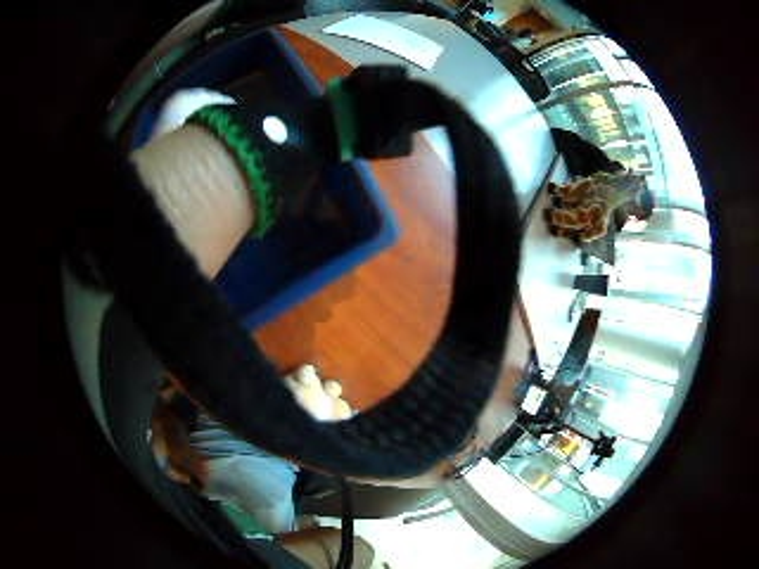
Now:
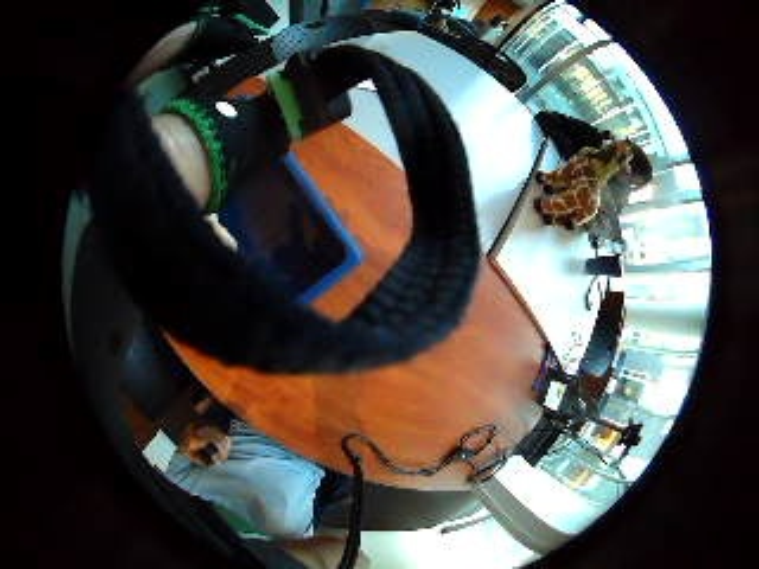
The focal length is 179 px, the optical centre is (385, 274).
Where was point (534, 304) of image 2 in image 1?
[529, 308]
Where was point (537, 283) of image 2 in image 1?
[535, 289]
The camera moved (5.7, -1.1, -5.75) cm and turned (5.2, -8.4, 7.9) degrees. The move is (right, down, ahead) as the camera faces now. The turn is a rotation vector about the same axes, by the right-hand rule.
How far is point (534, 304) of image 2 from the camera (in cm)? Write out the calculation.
Same point in image 1: (529, 308)
Lens distortion: too large to triangulate
Estimated depth: about 37.8 cm
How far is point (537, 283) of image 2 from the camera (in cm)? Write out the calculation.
Same point in image 1: (535, 289)
Lens distortion: too large to triangulate
Estimated depth: about 38.1 cm
